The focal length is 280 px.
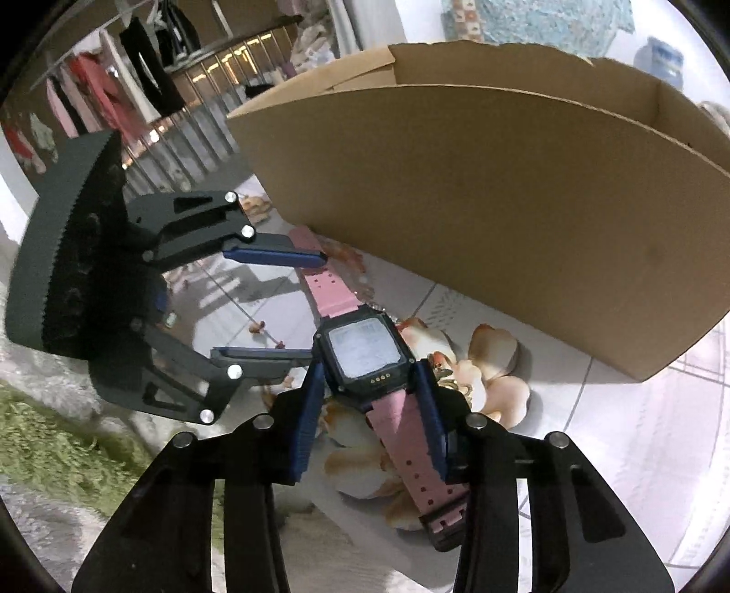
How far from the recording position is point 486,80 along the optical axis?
202 millimetres

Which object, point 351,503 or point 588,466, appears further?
point 351,503

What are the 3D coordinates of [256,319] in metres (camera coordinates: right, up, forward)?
(-0.076, -0.012, 0.171)

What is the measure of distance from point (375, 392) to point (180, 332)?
0.175m

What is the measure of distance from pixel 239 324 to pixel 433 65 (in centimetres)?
31.8

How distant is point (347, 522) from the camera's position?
93 mm

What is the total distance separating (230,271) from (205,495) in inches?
7.51

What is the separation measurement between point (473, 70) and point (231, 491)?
0.348m

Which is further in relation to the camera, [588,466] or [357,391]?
[357,391]

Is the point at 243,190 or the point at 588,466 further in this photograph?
the point at 243,190

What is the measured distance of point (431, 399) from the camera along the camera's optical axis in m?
0.092

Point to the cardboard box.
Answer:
(502, 201)

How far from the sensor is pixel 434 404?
8.9 centimetres

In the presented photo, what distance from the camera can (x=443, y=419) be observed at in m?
0.081

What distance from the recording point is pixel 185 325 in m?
0.191

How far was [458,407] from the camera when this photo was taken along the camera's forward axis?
87 mm

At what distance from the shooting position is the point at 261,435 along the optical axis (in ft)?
0.229

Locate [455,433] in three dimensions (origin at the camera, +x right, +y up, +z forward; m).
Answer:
(0.024, -0.039, 0.074)
